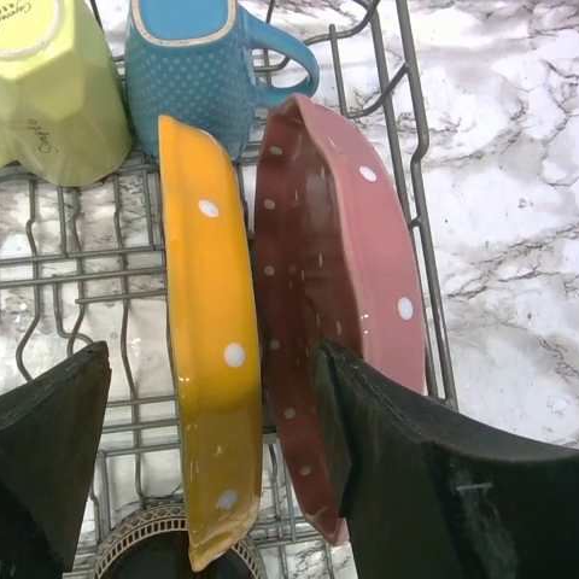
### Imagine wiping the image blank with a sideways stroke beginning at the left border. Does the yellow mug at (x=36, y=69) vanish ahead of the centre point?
yes

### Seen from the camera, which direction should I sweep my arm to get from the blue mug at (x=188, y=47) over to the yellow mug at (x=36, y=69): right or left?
left

